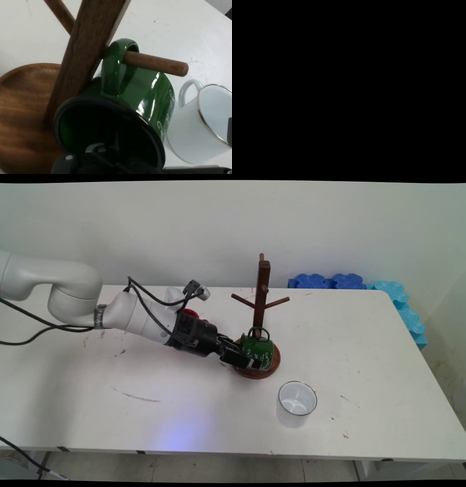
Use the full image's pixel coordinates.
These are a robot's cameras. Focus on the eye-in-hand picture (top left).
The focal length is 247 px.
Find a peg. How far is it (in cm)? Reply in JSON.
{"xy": [157, 64], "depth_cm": 16.3}
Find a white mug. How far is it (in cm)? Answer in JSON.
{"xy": [213, 119], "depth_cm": 34.5}
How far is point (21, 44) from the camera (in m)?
0.31
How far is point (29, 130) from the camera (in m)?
0.26
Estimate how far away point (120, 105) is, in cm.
16.1
